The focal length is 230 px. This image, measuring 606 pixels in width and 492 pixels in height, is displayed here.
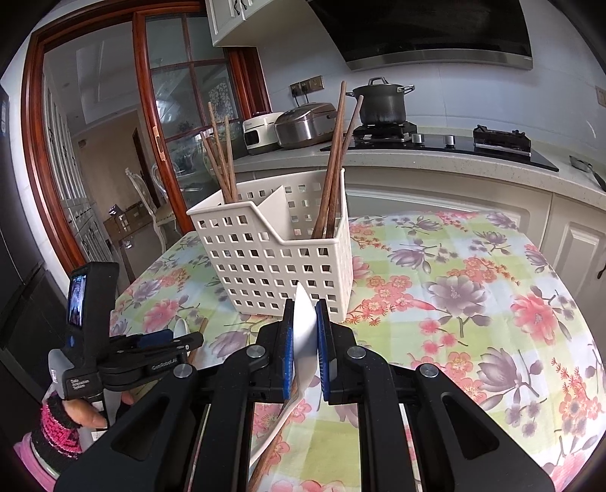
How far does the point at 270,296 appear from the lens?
25.3 centimetres

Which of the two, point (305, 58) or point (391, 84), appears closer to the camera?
point (391, 84)

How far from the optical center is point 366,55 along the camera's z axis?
2.558 ft

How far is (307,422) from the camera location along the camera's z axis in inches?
6.19

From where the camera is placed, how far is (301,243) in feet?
0.653

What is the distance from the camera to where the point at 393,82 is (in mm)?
877

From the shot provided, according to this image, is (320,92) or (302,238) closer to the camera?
(302,238)

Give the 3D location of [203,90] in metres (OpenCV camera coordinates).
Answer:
(-0.678, -1.071, 1.193)

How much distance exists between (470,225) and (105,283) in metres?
0.530

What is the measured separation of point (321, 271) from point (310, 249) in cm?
2.5

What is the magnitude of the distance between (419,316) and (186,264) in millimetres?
435

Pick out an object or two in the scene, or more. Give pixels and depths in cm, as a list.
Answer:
- kitchen counter (436, 162): 48.9 cm
- cream perforated utensil holder (280, 257): 21.5 cm

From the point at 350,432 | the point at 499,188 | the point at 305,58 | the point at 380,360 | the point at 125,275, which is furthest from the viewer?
the point at 125,275

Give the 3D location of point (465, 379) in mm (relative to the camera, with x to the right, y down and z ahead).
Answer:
(145, 117, 150)

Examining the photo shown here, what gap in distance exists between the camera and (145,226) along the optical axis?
12.858 feet

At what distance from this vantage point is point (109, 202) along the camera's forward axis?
150.53 inches

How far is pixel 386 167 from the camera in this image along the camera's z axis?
0.610 metres

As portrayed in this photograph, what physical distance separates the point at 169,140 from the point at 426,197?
1395mm
